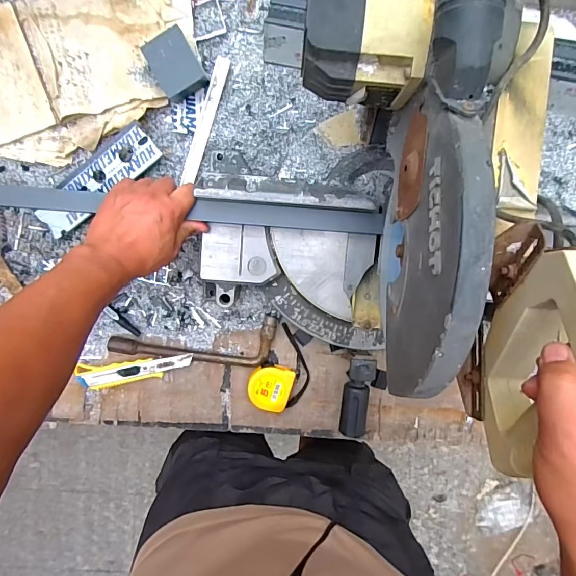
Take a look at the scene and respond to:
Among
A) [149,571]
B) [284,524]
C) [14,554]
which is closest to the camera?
[149,571]

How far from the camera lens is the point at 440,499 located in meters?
1.424

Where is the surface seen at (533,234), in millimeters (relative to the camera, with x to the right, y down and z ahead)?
(191, -42, 315)

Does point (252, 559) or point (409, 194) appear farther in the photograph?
point (252, 559)

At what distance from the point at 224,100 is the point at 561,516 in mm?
602

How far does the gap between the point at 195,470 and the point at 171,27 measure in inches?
25.55

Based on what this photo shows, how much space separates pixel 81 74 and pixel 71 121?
69 mm

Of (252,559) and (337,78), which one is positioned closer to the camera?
(337,78)

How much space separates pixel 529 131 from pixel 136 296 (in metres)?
0.553

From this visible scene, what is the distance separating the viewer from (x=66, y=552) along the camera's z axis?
1412 mm

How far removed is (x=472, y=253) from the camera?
258mm

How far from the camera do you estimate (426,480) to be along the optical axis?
1.411 m

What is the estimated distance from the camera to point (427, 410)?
0.651m

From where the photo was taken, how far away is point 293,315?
22.89 inches

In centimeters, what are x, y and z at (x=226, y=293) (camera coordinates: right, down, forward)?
(-8.7, 0.7, 56.5)

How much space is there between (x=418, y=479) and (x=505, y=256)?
4.296ft

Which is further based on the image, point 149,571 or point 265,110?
point 265,110

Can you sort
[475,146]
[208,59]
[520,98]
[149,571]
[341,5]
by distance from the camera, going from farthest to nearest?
[208,59]
[149,571]
[520,98]
[341,5]
[475,146]

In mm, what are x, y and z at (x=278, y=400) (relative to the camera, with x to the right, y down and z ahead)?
(-15, 172, 615)

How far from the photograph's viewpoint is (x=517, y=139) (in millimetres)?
360

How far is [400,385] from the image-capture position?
1.182 feet

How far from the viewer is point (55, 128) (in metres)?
0.612

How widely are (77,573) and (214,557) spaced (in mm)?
1357
